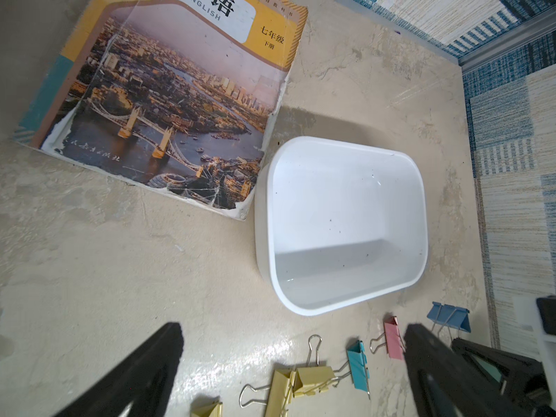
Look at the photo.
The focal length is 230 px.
The forward offset of the blue clip seen at (356, 351) from the gripper's fingertips along the tool axis is 143 mm.
The z-distance from the camera to the book is 208 mm.
Horizontally, the blue clip seen at (356, 351) is offset from the gripper to the right.
Aligning the TCP with the book requires a shift to the left.
